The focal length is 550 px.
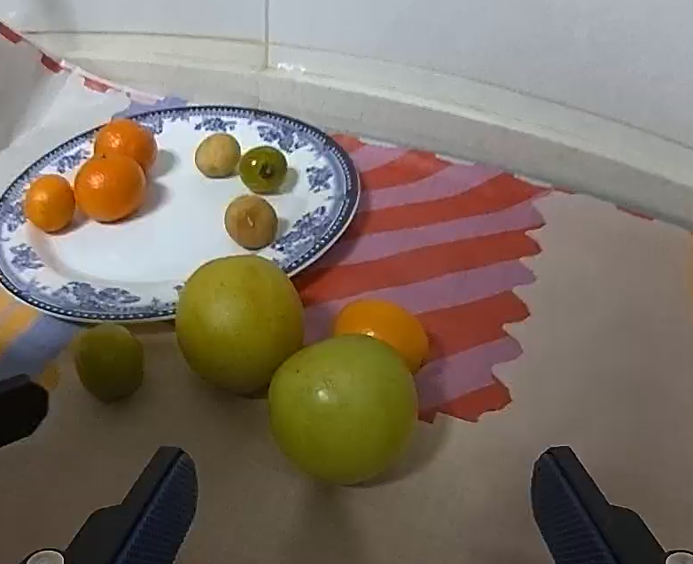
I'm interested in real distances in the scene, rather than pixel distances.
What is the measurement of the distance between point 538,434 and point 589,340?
6.5 cm

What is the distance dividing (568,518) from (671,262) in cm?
25.1

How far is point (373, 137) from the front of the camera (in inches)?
13.99

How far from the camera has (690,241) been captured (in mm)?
289

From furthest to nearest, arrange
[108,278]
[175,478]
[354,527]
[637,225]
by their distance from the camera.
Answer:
[637,225]
[108,278]
[354,527]
[175,478]

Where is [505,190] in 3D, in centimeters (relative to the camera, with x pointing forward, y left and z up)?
(32.2, -9.7, 5.7)

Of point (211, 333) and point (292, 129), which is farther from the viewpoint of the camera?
point (292, 129)

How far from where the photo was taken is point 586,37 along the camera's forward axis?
27.5 cm

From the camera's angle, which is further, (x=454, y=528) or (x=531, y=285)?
(x=531, y=285)

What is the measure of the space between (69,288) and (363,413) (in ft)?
0.521

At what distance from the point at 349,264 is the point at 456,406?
9.5 centimetres

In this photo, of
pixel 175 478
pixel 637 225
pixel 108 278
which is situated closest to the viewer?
pixel 175 478

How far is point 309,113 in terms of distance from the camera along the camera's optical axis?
14.29 inches

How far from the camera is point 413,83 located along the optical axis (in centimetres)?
33.6

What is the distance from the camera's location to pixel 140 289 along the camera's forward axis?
0.239 meters

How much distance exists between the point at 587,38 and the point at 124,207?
279mm

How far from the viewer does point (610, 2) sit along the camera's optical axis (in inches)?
10.06

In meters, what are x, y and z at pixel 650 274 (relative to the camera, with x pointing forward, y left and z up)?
(0.276, -0.172, 0.006)

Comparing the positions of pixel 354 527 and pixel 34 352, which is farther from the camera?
pixel 34 352

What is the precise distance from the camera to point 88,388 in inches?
7.64

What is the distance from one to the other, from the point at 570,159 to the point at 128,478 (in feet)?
0.957

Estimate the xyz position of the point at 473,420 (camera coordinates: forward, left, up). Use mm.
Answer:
(203, -49, -53)

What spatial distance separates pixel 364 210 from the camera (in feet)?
1.006
